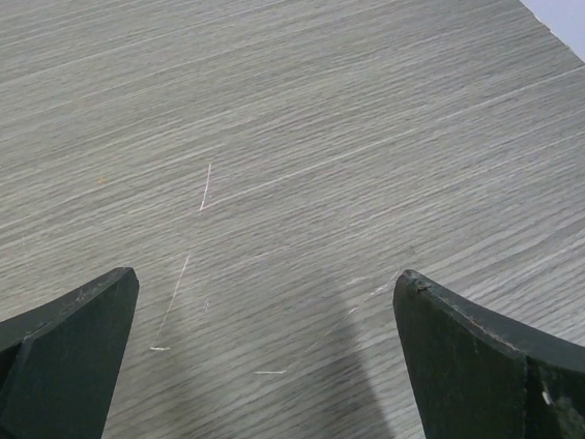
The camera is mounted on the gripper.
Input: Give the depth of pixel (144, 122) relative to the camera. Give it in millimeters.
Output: 241
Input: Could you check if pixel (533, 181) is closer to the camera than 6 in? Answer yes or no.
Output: No.
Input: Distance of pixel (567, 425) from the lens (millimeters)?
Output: 65
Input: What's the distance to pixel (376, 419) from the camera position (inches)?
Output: 6.9
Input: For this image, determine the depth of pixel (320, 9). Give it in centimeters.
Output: 29.1
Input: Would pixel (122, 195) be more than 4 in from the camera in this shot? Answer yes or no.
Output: Yes.
